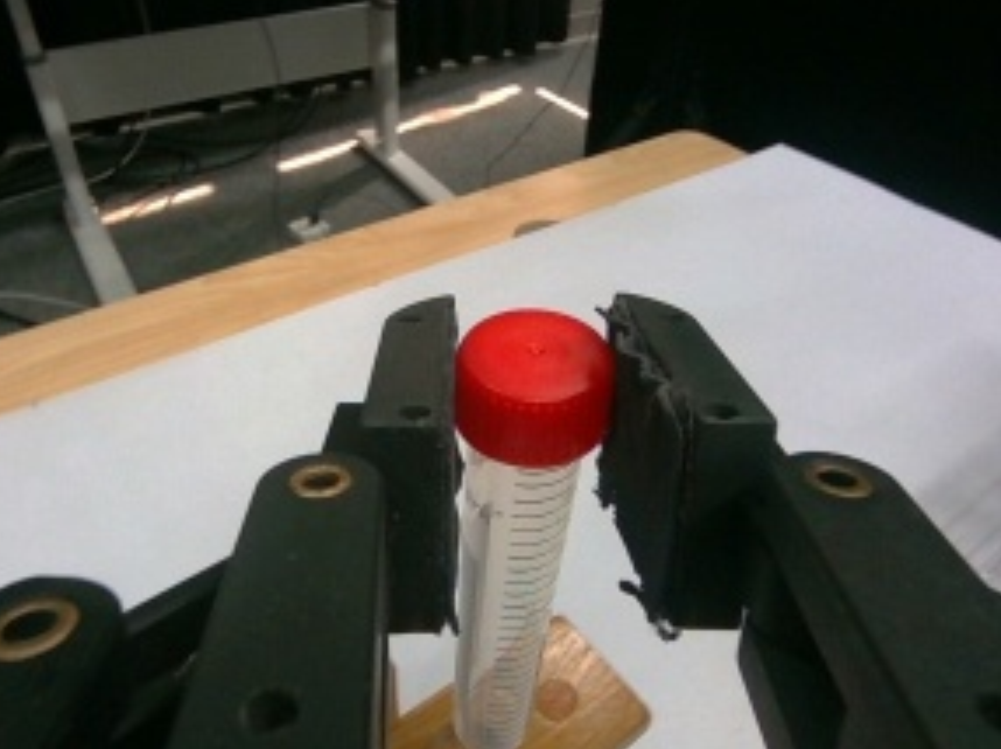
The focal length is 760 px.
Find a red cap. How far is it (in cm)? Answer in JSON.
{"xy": [530, 355], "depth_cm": 9.0}
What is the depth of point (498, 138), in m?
2.092
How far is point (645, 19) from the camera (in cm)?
149.4
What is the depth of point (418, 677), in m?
0.279
